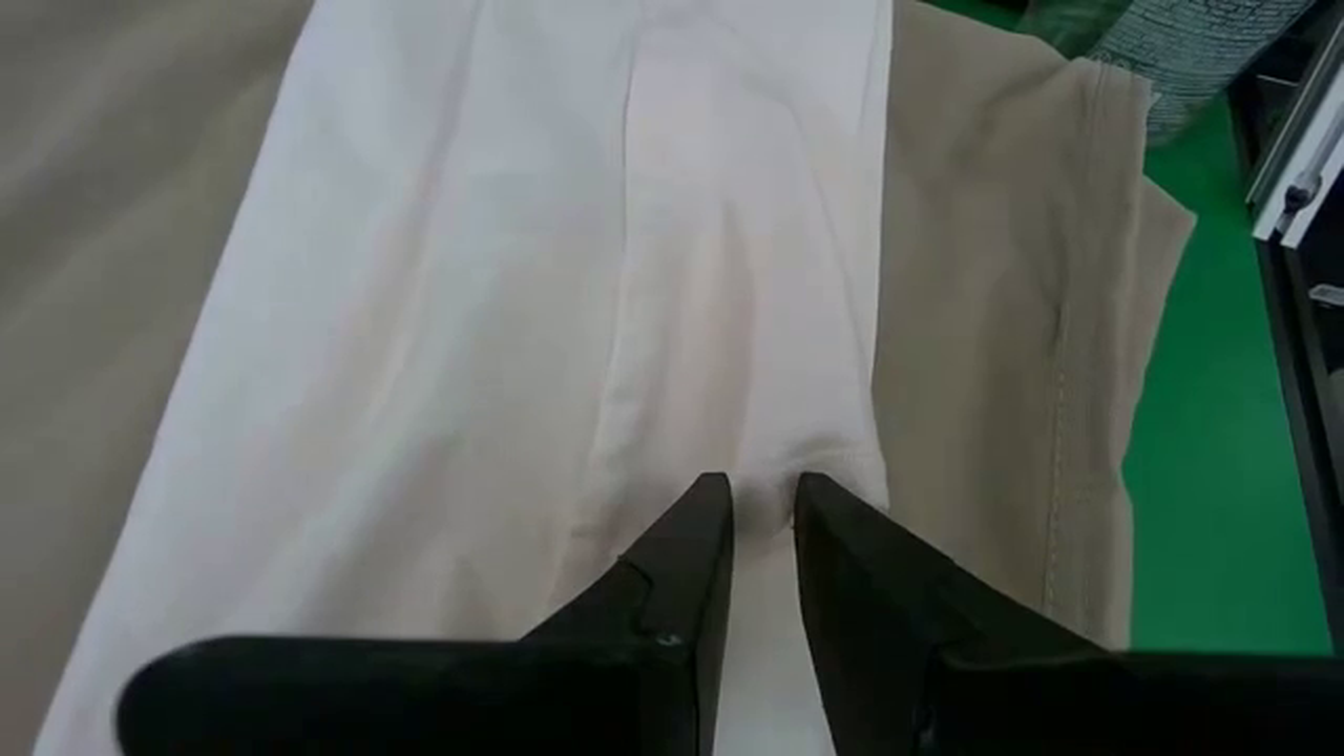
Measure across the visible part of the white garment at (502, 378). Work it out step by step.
True span ≈ 12.0 cm
Endpoints: (179, 378), (868, 378)
Apparent span = 868 - 179 = 689 px
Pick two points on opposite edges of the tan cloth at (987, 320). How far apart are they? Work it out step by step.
True span ≈ 5.5 cm
Endpoints: (880, 309), (1152, 339)
Apparent span = √((1152 - 880)² + (339 - 309)²) = 274 px
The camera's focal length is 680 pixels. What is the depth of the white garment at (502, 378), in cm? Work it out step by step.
Distance = focal length × true span / apparent span = 680 × 12.0 / 689 = 11.8 cm
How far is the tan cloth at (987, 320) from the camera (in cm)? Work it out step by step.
Distance = focal length × true span / apparent span = 680 × 5.5 / 274 = 13.6 cm
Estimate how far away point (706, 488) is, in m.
0.097
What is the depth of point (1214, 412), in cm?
23.2
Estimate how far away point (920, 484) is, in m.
0.131
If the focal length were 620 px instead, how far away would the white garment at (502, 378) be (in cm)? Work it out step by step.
Distance = focal length × true span / apparent span = 620 × 12.0 / 689 = 10.8 cm
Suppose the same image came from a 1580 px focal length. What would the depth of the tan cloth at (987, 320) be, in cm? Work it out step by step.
Distance = focal length × true span / apparent span = 1580 × 5.5 / 274 = 31.7 cm
